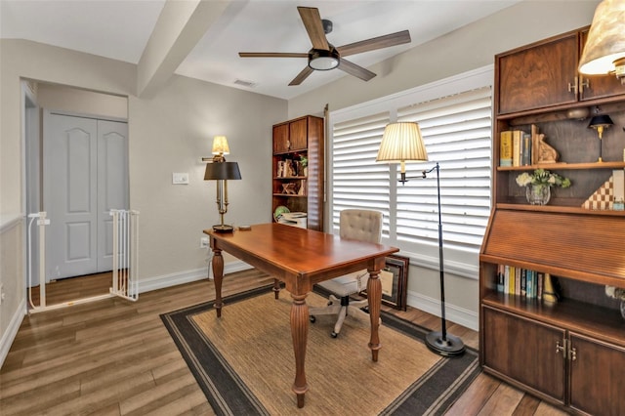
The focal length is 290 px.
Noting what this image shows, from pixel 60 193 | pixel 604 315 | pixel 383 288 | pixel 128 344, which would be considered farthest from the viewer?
pixel 60 193

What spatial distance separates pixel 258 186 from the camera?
14.7ft

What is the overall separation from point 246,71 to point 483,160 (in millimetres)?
2769

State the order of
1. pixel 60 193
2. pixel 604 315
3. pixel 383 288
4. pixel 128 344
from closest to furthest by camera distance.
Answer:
1. pixel 604 315
2. pixel 128 344
3. pixel 383 288
4. pixel 60 193

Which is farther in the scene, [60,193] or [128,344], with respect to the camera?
[60,193]

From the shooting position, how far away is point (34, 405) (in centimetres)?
171

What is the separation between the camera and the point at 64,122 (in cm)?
392

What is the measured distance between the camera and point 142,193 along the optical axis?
3486 millimetres

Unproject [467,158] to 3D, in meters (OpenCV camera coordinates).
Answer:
(1.34, -0.43, 2.56)

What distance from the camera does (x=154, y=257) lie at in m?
3.60

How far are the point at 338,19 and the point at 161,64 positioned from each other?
4.97 ft

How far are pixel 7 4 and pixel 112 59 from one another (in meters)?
1.01

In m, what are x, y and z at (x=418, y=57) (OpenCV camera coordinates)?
(1.04, -1.48, 2.89)

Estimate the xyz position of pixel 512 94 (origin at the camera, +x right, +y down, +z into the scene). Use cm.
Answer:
(137, -78, 202)

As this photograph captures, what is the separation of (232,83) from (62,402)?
3.62 m

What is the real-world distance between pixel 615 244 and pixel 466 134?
1.32 m

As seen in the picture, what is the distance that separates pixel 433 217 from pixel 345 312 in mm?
1229

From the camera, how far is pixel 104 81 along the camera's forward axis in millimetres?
3188

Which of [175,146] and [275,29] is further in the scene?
[175,146]

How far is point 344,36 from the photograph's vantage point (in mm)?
2689

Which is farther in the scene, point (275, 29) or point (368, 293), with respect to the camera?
point (275, 29)

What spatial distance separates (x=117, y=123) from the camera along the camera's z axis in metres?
4.30

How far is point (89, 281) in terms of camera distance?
12.9 ft
